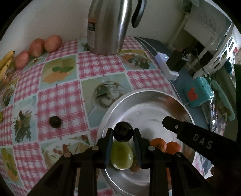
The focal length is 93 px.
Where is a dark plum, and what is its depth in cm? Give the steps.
Location: (123, 131)
Endpoints: (114, 127), (132, 136)
Size in the image = sqrt((132 - 114)^2 + (136 - 127)^2) = 20 px
True size ≈ 2.6 cm
Distance from the camera = focal length * true size / size in the image = 93 * 2.6 / 20 = 12.1 cm
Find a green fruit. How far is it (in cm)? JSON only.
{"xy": [122, 155], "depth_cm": 12.7}
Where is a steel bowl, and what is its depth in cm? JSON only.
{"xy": [135, 96], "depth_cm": 18.2}
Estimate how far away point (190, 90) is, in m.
0.24
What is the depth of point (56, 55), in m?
0.22
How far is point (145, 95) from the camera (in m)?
0.19
